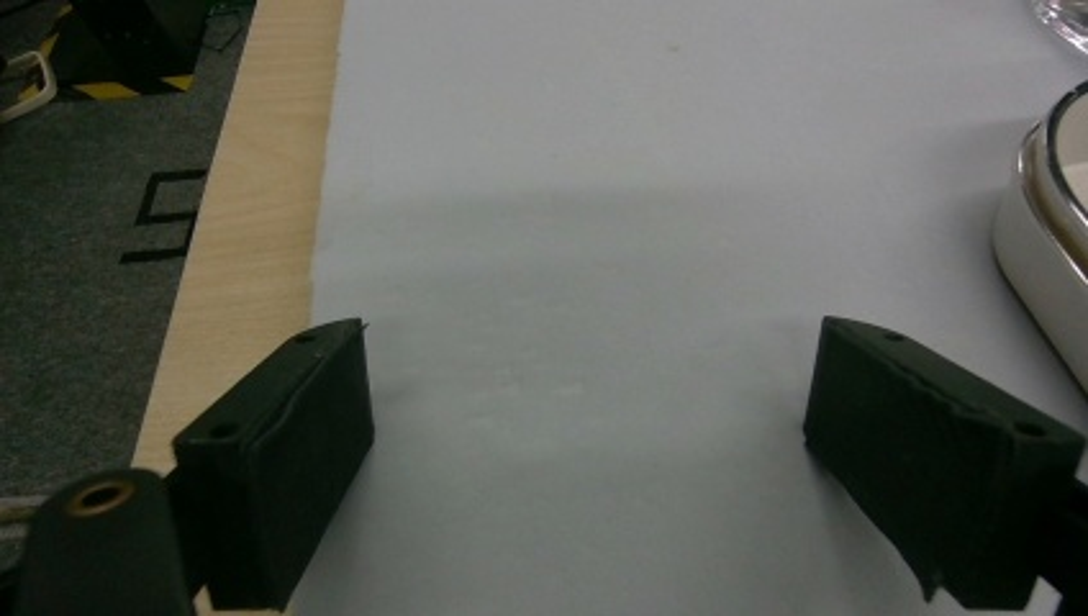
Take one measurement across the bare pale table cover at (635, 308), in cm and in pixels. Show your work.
Real span ≈ 14.5 cm
Endpoints: (314, 308), (1020, 308)
Span in pixels = 1020 − 314 = 706 px
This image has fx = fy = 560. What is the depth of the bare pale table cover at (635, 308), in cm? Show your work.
Distance from the camera = focal length × real span / span in pixels = 560 × 14.5 / 706 = 11.5 cm
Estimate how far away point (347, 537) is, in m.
0.08
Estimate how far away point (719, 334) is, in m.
0.11
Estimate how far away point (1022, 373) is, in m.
0.10
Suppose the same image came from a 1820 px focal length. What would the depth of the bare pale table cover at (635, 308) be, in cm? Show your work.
Distance from the camera = focal length × real span / span in pixels = 1820 × 14.5 / 706 = 37.4 cm
